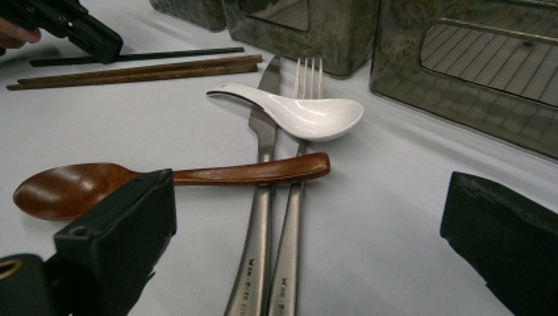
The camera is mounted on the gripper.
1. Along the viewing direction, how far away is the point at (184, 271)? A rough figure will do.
Maybe 14 centimetres.
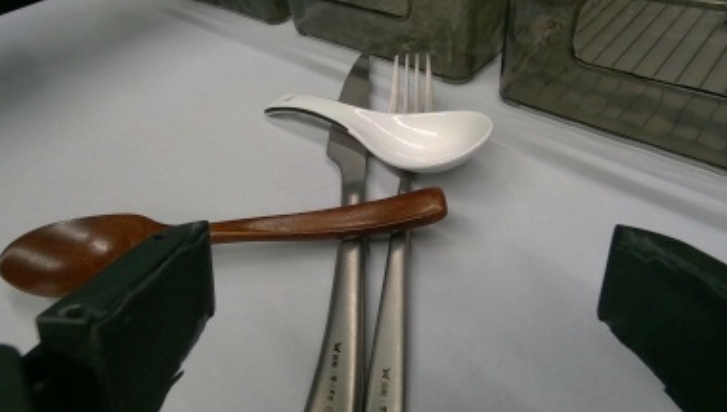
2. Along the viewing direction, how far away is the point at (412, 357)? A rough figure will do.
Maybe 13 centimetres.
